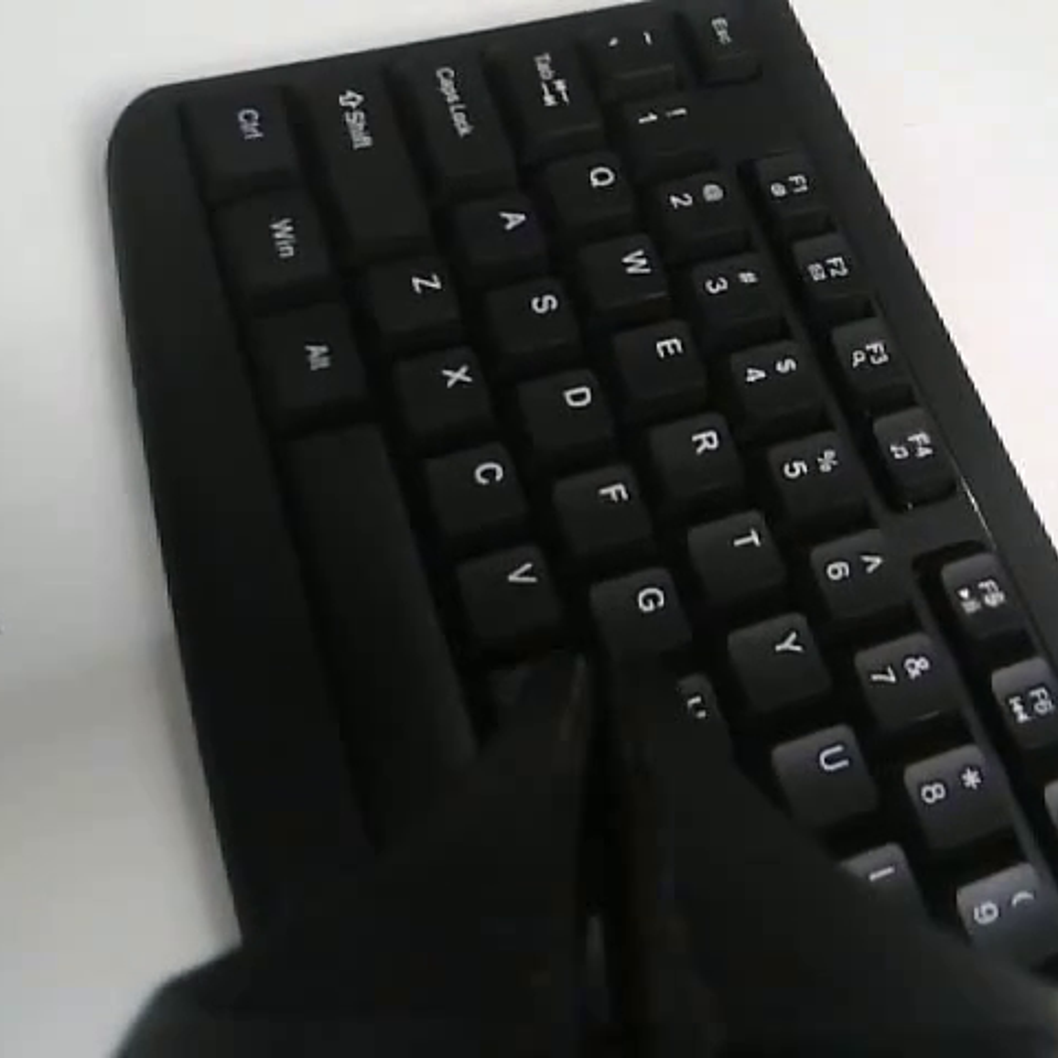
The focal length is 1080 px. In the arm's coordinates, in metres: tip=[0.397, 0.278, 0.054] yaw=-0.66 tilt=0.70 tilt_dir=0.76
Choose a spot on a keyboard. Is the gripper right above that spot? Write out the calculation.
Keyboard: at (538, 342)
Where the gripper would land: (549, 808)
Error right in the picture: about -0.004 m
Error up in the picture: about 0.078 m
Picture right, in the arm's axes = (cos(yaw), sin(yaw)) = (cos(-0.66), sin(-0.66)) = (0.790, -0.613)
Picture up, in the arm's axes = (-sin(yaw), cos(yaw)) = (0.613, 0.790)
Move = error right * picture right + error up * picture up = -0.004 * (0.790, -0.613) + 0.078 * (0.613, 0.790) = (0.045, 0.064) m
Goal = tip + move = (0.397, 0.278) + (0.045, 0.064) = (0.442, 0.342) m
Distance to move = sqrt(0.045^2 + 0.064^2) = 0.078 m
Lined up (within 0.02 m)? 0.078 >= 0.02, so no
